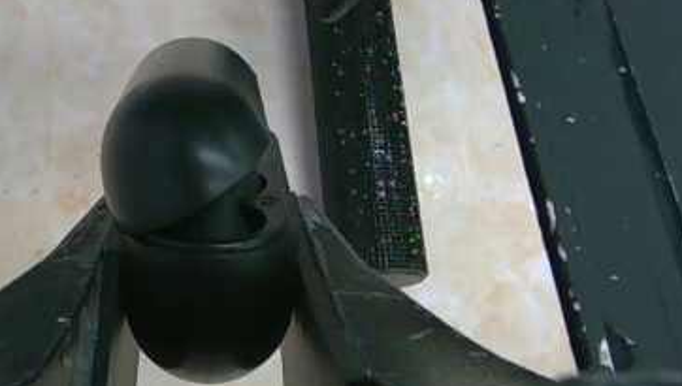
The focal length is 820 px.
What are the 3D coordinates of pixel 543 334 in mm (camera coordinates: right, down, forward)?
(84, 59, 371)

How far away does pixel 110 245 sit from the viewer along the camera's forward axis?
0.363ft

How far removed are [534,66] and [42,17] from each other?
239mm

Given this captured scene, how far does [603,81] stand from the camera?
424mm

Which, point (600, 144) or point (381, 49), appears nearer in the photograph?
point (381, 49)

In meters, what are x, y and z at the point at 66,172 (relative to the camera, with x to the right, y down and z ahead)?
(-0.117, -0.008, 0.335)

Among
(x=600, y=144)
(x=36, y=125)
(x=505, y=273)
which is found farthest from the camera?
(x=600, y=144)

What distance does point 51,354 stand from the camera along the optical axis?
0.245 ft

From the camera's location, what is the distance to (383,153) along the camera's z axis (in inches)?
13.38

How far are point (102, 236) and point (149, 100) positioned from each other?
0.022 metres

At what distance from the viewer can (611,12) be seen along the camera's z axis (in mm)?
438

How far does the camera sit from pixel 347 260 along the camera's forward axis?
0.112m

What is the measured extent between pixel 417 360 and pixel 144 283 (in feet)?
0.129

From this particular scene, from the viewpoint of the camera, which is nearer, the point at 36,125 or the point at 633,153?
the point at 36,125

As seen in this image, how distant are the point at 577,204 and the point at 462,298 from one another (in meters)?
0.075

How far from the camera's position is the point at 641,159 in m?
0.413

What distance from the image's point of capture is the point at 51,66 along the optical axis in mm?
349

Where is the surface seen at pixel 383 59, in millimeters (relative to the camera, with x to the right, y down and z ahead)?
(17, -58, 357)

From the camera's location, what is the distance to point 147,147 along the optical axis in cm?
10.5

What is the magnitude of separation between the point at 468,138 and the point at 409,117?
0.095ft

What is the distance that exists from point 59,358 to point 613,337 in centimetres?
33.7

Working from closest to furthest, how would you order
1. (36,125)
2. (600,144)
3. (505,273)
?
(36,125) < (505,273) < (600,144)

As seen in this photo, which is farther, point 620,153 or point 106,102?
point 620,153
